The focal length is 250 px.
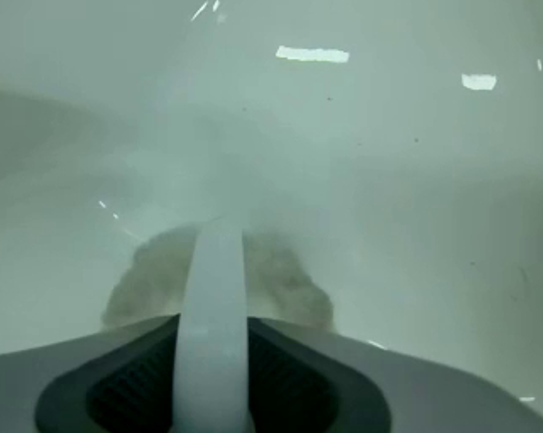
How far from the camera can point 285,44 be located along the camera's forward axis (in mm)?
252

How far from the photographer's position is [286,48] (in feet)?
0.82

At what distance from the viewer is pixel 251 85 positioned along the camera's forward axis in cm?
25.1

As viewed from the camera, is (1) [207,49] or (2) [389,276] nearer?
(2) [389,276]

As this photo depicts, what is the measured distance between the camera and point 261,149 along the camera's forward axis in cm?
23.4

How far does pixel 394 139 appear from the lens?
20.7 centimetres

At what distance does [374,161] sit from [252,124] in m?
0.12

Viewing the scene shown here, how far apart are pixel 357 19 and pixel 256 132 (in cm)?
17.3

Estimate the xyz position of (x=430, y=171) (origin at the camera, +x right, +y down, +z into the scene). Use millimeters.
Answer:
(128, -33, 195)

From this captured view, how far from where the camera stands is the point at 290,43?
9.89 inches

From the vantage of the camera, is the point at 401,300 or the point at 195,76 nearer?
the point at 401,300

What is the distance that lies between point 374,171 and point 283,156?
7.9 cm

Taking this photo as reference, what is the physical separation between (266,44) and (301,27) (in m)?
0.04

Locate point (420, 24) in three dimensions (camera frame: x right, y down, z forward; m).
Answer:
(0.162, -0.190, 0.213)

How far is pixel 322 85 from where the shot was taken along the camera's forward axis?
0.762 feet

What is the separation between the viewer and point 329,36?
0.24 metres

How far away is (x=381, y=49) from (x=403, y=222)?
0.17 m

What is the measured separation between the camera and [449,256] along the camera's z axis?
0.595 ft

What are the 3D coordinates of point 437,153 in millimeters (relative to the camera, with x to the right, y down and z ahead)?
(137, -49, 195)

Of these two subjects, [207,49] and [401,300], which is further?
[207,49]

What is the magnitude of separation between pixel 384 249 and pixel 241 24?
0.978ft
